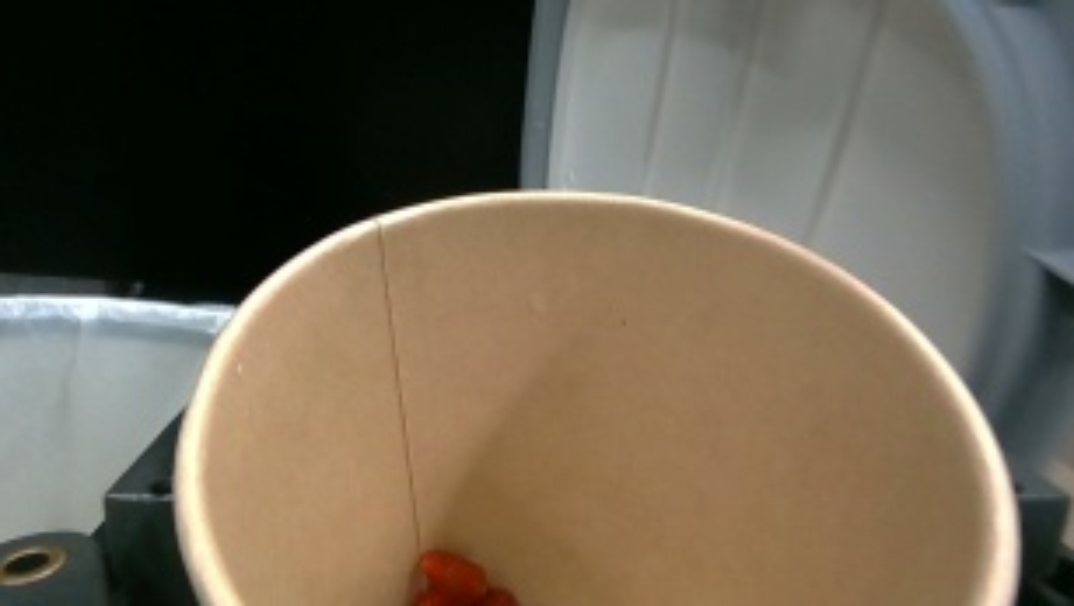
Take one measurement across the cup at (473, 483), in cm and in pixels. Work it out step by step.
Real size ≈ 7.3 cm
Edges: (176, 483), (1005, 483)
Size in the image = 1005 − 176 = 829 px
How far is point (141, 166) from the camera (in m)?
0.84
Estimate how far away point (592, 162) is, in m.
0.23
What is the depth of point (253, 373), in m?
0.08
